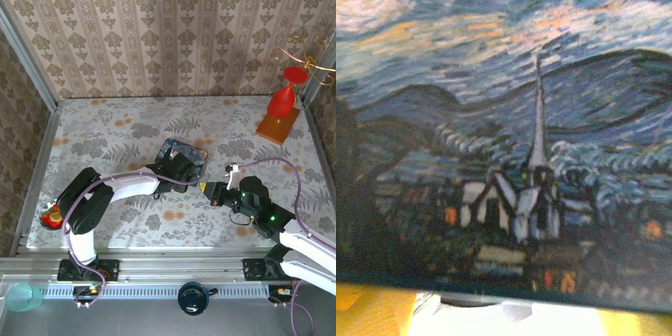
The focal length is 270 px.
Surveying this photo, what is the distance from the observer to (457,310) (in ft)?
0.39

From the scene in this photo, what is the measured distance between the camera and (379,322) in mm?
65

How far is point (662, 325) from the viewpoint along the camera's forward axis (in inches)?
2.16

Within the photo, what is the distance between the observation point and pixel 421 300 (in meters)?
0.12

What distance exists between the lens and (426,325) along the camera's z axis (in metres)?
0.12
